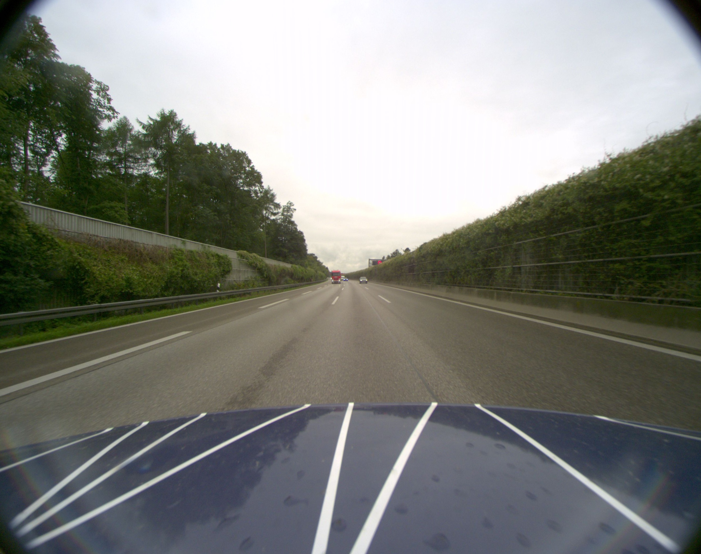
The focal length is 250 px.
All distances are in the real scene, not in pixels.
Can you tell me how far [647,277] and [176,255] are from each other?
20.1m

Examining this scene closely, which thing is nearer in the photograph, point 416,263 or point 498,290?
point 498,290

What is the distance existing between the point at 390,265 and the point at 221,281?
28032 mm

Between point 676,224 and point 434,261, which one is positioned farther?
point 434,261

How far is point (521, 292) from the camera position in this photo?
1003 cm

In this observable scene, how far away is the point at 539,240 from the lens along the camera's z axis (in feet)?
31.2

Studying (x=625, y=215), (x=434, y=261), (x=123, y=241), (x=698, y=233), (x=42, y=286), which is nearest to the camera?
(x=698, y=233)

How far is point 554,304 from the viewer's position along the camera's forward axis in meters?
7.93

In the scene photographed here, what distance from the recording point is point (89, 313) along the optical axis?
8666 millimetres

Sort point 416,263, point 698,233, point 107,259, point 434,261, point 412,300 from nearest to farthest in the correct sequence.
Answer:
1. point 698,233
2. point 107,259
3. point 412,300
4. point 434,261
5. point 416,263

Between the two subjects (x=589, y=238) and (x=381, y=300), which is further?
(x=381, y=300)

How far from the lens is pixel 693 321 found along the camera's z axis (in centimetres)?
470

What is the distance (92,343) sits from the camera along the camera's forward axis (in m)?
7.02

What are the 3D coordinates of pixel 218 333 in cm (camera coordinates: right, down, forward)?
(-427, 172, 785)

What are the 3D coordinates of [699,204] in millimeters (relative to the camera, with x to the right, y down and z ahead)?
(7153, -1542, 5068)

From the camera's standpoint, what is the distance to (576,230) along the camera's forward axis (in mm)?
7970

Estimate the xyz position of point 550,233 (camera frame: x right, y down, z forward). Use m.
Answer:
(7.24, -1.68, 8.96)

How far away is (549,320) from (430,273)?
1538 cm

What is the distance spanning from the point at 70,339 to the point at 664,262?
1623 cm

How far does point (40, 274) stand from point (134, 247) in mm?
4356

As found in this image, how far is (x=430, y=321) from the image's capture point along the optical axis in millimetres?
8922

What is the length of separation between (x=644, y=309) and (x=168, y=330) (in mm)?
13927

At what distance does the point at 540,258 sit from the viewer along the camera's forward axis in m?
9.61
